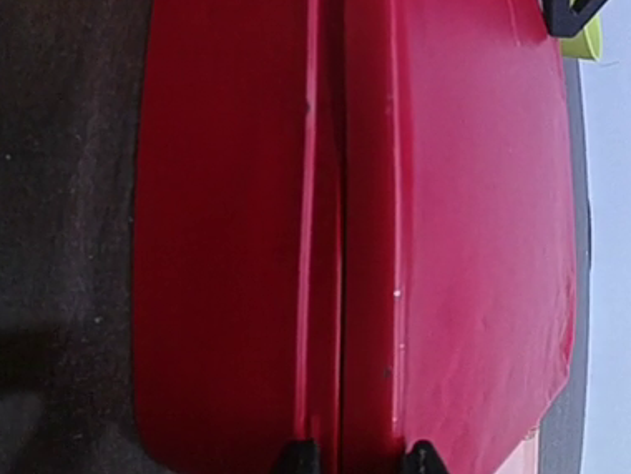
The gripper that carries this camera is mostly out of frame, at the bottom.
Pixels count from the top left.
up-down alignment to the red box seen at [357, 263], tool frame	0.032 meters up
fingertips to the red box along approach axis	0.020 meters
